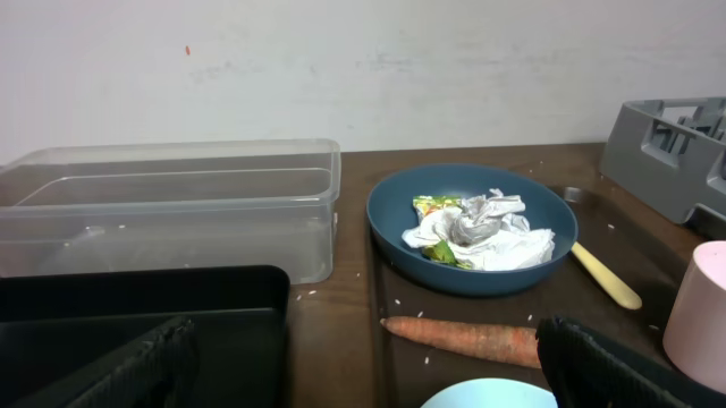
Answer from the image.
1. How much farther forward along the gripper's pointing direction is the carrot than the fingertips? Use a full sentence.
The forward offset of the carrot from the gripper's fingertips along the tool axis is 126 millimeters.
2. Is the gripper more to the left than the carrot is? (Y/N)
Y
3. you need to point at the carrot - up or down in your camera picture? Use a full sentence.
To aim directly at the carrot, the end effector must shift, in its own camera frame, down.
